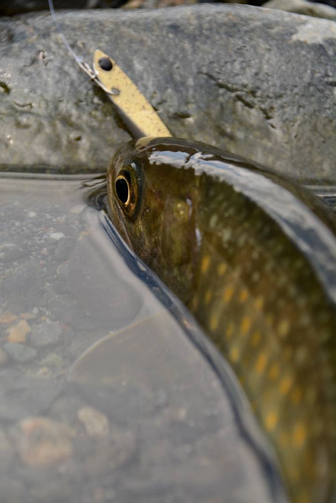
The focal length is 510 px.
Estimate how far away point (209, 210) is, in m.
0.221
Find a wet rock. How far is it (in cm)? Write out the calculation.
Position in the image: (45, 442)
Endpoints: (21, 443), (71, 440)
Size in pixels = sqrt((71 - 21)^2 + (443 - 440)^2) = 50 px
True size ≈ 1.8 cm
Depth = focal length * true size / size in pixels = 510 * 1.8 / 50 = 18.4 cm
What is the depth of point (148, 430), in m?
0.191
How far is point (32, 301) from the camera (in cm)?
23.8
